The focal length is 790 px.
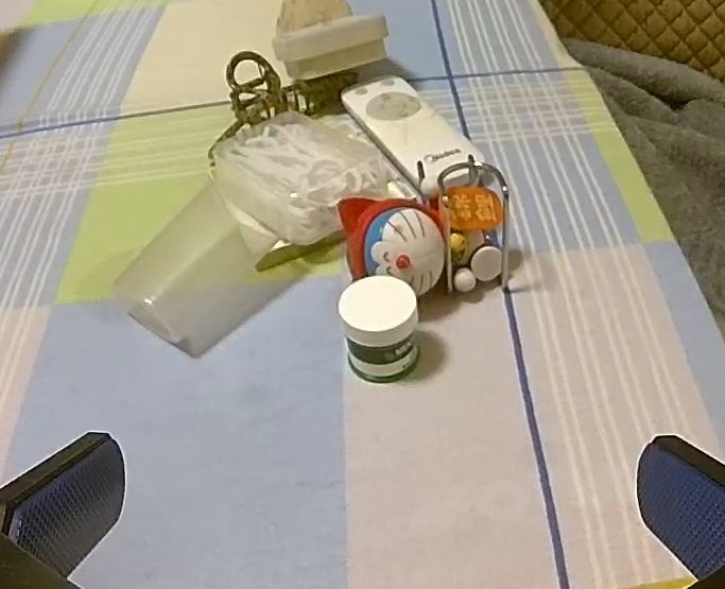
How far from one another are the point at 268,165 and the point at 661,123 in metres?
0.574

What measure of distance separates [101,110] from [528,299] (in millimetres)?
326

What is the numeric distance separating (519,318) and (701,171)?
53.0cm

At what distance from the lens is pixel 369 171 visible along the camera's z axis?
390 millimetres

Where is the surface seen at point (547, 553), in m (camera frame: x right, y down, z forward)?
(0.065, 0.092, 0.266)

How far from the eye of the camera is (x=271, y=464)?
30.7cm

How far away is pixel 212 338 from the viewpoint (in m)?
0.357

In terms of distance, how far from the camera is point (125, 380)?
345 millimetres

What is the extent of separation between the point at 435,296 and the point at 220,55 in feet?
0.953

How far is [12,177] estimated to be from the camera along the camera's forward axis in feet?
1.547

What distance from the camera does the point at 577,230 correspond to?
1.263ft

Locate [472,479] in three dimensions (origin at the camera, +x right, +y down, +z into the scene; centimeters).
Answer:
(4.1, 7.0, 29.2)

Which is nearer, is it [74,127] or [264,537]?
[264,537]

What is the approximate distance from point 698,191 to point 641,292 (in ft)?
1.613

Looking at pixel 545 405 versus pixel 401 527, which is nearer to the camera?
pixel 401 527

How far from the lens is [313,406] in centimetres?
32.5

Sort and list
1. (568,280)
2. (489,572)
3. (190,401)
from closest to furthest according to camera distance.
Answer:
1. (489,572)
2. (190,401)
3. (568,280)

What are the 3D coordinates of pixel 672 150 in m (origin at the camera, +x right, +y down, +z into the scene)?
(0.328, -0.151, 0.788)

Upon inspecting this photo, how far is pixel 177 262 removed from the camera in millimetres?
393

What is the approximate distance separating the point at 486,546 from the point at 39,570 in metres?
0.221

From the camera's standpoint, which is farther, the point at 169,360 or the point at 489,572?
the point at 169,360

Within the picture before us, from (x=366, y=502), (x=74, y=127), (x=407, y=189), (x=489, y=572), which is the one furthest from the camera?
(x=74, y=127)

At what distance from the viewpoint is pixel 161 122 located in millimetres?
497
